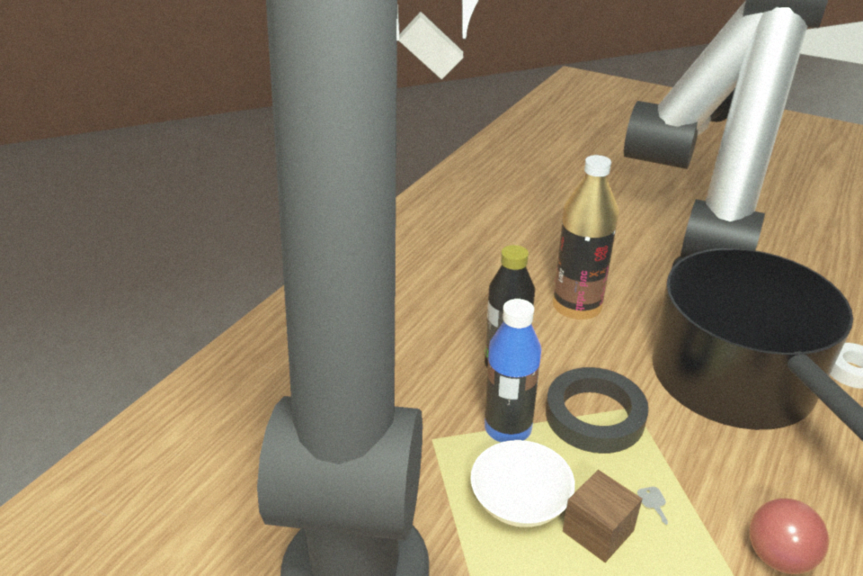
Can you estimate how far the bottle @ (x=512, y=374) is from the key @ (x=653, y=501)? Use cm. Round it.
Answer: 19
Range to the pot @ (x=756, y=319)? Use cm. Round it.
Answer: 98
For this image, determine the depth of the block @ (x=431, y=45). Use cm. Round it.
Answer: 91
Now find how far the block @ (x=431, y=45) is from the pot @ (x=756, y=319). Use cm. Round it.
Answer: 54
